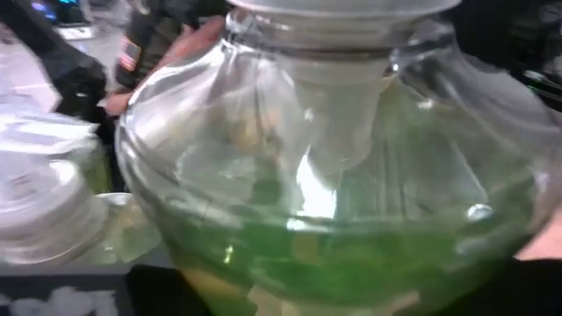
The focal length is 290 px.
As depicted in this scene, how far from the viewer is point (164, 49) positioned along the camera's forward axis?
0.586 m

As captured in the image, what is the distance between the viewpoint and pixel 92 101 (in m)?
0.437

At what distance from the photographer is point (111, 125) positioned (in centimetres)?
48.8

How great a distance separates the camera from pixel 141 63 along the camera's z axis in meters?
0.590

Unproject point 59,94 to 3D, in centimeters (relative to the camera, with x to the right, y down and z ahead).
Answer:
(-31.6, -8.9, 40.9)

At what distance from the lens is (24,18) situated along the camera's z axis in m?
0.361

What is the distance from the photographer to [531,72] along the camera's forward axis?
2.050 feet

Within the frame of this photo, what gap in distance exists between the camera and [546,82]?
617mm

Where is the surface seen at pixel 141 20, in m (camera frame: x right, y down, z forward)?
(-0.273, -0.270, 0.567)

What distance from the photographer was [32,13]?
0.365 m

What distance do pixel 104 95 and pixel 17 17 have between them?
5.26 inches

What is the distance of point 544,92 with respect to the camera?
2.043 ft

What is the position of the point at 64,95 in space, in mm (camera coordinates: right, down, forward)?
(-309, -88, 410)
